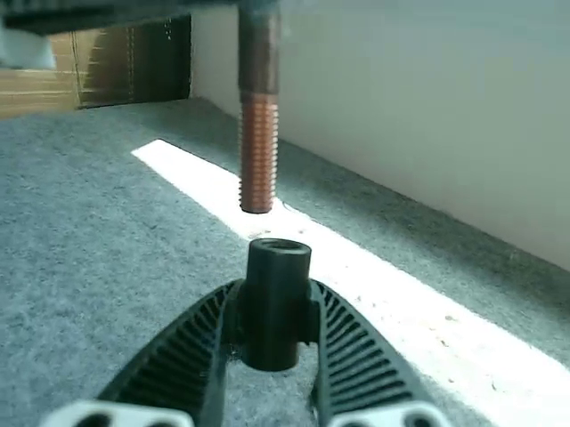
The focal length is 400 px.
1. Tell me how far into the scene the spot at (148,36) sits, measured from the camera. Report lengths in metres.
0.668m
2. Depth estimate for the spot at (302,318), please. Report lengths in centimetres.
11.9cm
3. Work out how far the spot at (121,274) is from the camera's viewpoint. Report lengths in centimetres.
31.8cm
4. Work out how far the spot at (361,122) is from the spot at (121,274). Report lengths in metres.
0.357m
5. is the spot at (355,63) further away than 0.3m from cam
Yes
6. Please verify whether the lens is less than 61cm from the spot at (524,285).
Yes
